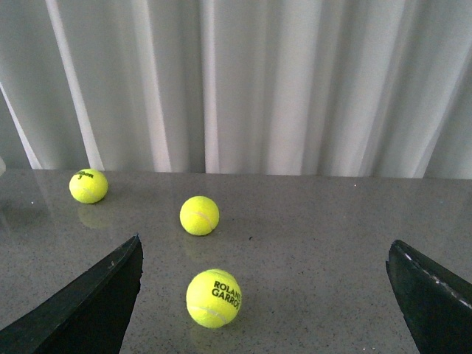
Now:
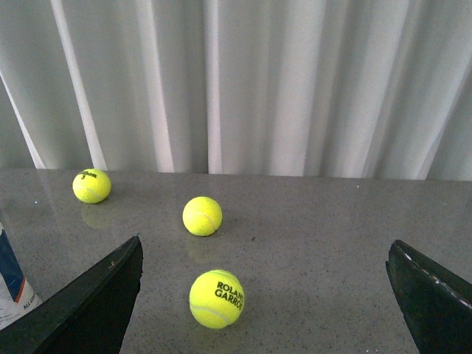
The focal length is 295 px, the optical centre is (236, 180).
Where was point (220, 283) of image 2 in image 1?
[217, 282]
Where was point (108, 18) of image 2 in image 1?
[104, 17]
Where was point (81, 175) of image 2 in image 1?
[78, 176]
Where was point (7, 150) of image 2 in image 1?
[4, 151]
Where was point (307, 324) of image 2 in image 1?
[305, 322]
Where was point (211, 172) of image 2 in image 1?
[208, 171]
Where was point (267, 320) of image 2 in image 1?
[264, 319]
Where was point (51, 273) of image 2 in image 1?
[47, 273]
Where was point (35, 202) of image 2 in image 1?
[32, 202]
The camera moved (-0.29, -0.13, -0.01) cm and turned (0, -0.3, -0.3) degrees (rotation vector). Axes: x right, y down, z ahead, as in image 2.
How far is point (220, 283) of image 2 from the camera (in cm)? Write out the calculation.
Same point in image 1: (217, 282)
Lens distortion: small
With the camera's turn undone = (217, 282) rotated by (0, 0.3, 0.3) degrees = (218, 282)
Shift in x = 218 - 220 = -2 px, too small to triangulate
Estimated depth ≈ 34.9 cm
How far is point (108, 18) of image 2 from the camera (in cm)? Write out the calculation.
Same point in image 1: (104, 17)
Lens distortion: small
With the camera's turn undone = (104, 17) rotated by (0, 0.3, 0.3) degrees = (107, 17)
Shift in x = 107 - 108 = -1 px, too small to triangulate
Estimated depth ≈ 57.0 cm
